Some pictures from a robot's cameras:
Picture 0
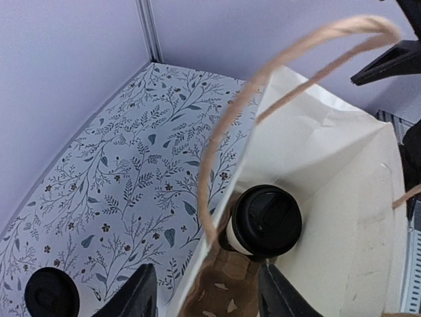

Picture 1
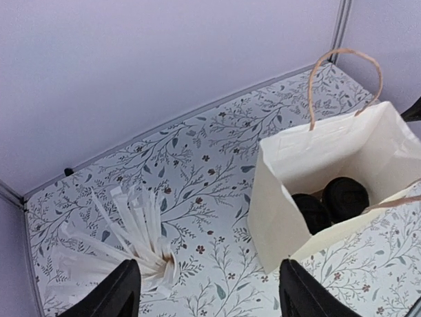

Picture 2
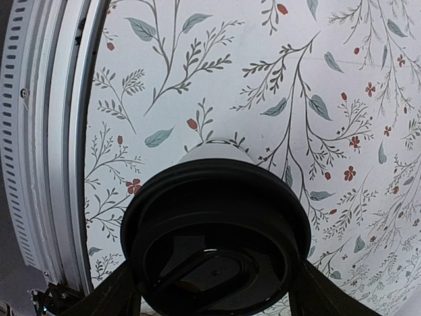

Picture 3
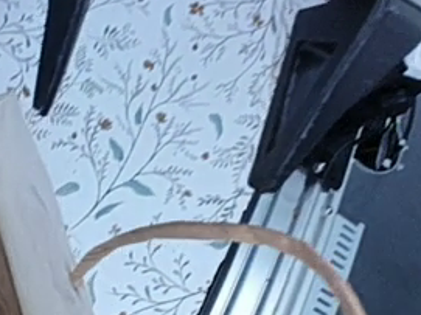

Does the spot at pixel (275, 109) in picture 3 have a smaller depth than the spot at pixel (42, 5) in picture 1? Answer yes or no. yes
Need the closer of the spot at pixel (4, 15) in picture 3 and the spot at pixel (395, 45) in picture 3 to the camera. the spot at pixel (395, 45) in picture 3
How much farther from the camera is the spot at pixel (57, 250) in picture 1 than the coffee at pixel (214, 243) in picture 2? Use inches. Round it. 14 in
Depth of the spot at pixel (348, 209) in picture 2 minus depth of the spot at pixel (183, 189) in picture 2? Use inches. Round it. around 6 in
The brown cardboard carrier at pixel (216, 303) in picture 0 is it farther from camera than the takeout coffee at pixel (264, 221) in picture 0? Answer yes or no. yes
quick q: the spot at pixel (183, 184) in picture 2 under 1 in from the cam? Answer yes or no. no
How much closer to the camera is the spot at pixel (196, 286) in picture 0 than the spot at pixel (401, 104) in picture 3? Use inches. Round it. 8 in
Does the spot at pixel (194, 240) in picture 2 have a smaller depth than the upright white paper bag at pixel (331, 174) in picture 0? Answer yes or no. yes
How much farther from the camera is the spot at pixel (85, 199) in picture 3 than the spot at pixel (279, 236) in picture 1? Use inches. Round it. 8 in
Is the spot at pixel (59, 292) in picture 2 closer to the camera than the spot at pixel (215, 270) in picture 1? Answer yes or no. yes
